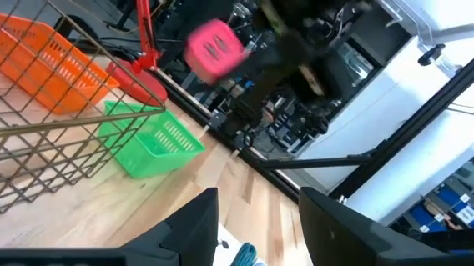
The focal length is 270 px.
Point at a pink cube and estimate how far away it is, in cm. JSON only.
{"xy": [214, 54], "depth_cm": 20.1}
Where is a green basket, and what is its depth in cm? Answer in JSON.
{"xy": [162, 147], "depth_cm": 49.6}
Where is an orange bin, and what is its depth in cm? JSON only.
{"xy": [56, 73], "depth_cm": 33.9}
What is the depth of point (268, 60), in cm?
22.0
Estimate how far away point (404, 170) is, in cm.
347.7
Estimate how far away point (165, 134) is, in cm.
49.8
